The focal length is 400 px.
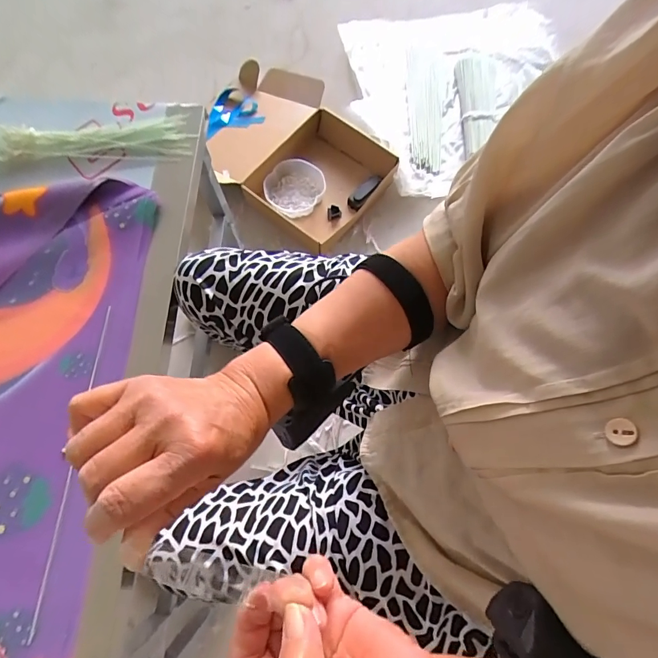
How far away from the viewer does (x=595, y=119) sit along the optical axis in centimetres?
20.1

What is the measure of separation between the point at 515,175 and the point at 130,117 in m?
0.60

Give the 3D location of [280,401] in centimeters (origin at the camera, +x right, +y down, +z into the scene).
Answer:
(-3.4, 5.0, 27.8)

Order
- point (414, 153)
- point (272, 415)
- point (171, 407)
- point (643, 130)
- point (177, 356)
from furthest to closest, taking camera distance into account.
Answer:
point (414, 153) > point (177, 356) > point (272, 415) > point (171, 407) > point (643, 130)

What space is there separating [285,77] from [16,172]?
3.150 feet

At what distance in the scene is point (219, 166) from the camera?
4.063 feet

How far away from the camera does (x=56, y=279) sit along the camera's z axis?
0.53 meters

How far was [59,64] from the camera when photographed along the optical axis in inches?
49.82

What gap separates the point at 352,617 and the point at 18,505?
421 mm

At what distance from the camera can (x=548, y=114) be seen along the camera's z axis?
0.694 ft

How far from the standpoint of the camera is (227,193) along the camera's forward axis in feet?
3.40

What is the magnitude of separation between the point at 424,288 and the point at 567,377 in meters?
0.13

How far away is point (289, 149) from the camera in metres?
1.14

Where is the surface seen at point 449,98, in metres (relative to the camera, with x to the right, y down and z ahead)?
(0.346, -0.664, 1.162)

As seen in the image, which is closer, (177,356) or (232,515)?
(232,515)

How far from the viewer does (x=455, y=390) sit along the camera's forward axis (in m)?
0.25

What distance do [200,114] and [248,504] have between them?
1.821ft

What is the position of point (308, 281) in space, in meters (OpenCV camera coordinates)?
(-0.023, -0.054, 0.454)

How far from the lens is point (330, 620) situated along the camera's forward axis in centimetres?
22.6

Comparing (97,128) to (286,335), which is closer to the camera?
(286,335)

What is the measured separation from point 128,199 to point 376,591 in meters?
0.56

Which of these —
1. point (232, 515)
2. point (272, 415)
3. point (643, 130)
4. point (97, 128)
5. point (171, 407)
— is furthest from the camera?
point (97, 128)

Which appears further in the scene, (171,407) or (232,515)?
(232,515)
